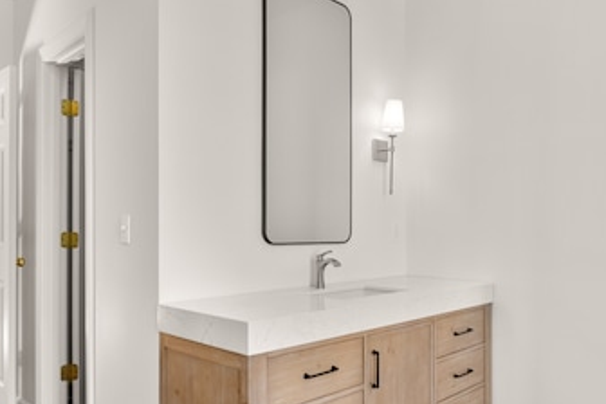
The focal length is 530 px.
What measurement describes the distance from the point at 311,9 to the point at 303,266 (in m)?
1.29

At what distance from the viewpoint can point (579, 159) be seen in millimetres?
2448

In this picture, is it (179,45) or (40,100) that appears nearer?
(179,45)

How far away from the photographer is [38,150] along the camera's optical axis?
3.20 metres

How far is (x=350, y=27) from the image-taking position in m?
2.96

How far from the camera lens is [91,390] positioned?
258 centimetres

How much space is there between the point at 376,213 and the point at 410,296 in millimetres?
878

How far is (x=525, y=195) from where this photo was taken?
2.65 m

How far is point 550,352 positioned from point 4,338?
3.11 metres

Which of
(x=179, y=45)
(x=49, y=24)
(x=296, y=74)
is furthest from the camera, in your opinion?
(x=49, y=24)

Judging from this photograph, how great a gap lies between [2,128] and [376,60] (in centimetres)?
231

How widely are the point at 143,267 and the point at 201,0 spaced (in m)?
1.13

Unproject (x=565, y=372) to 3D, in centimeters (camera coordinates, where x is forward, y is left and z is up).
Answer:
(247, -131, -85)

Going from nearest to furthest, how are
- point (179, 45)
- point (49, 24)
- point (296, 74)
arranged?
point (179, 45) → point (296, 74) → point (49, 24)

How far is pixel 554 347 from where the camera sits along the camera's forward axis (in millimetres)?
2514

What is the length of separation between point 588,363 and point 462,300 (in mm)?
670

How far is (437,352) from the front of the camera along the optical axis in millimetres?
2405

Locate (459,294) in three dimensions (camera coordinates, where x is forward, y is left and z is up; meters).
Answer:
(2.54, -0.78, -0.46)

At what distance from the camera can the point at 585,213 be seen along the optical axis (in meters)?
2.42

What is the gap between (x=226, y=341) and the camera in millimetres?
1777

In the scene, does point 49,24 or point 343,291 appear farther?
point 49,24

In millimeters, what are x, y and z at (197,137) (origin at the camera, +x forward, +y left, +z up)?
(2258, 421, 258)

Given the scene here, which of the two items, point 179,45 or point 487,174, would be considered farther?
point 487,174
